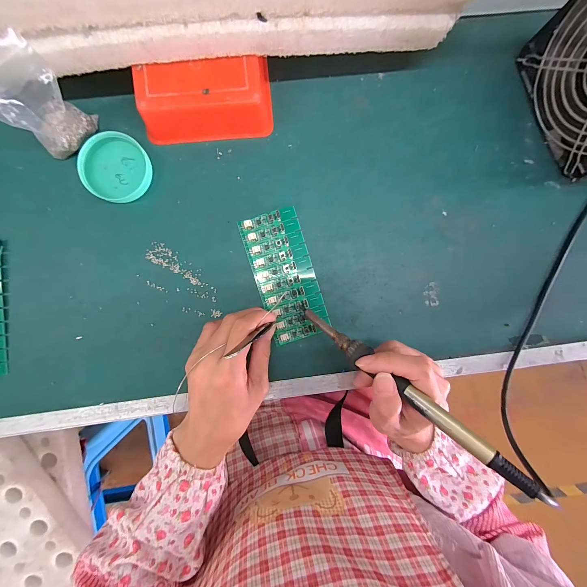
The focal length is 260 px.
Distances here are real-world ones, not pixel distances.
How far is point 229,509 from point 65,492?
0.394 meters

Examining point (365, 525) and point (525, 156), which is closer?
point (365, 525)

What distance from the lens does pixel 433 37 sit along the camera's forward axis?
24.3cm

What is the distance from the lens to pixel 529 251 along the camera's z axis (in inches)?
11.65

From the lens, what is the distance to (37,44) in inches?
8.13

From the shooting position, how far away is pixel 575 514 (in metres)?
1.138

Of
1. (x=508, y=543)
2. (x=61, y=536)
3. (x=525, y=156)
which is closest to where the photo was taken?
(x=508, y=543)

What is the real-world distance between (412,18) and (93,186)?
331 millimetres

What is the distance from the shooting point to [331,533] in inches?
8.60

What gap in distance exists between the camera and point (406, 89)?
28.6cm

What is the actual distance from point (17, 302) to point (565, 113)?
590mm

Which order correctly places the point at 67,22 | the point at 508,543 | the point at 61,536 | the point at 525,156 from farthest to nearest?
the point at 61,536 → the point at 525,156 → the point at 508,543 → the point at 67,22

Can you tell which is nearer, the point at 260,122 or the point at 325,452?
the point at 260,122

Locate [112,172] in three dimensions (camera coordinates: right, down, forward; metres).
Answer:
(-0.188, -0.125, 0.274)

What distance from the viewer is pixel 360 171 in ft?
0.939

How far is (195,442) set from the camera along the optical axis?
230 mm

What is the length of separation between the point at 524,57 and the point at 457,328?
29.2 cm

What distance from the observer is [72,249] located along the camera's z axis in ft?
0.901

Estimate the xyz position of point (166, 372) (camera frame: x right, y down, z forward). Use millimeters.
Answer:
(-136, 85, 284)

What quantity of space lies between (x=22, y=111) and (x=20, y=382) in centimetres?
26.1

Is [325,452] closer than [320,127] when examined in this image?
No

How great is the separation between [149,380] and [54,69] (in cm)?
29.4

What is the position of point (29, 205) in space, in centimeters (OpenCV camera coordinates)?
(-26.9, -9.0, 27.0)
